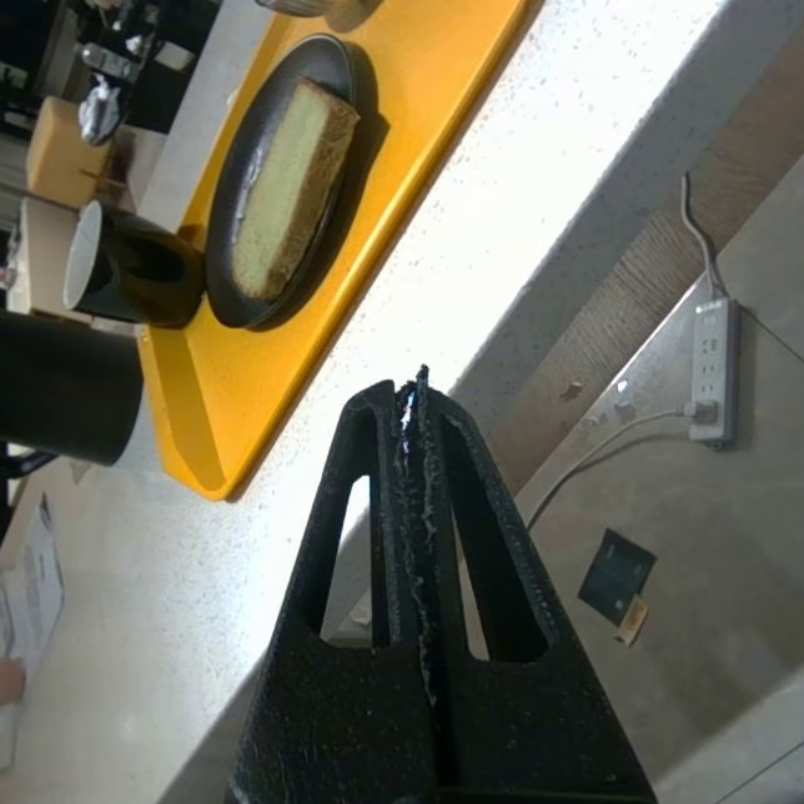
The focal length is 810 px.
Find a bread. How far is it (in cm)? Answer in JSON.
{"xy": [306, 151], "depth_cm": 47.4}
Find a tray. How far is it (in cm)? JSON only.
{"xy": [224, 372], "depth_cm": 61.2}
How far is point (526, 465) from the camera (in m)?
1.503
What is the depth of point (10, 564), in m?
1.124
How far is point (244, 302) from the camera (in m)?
0.561
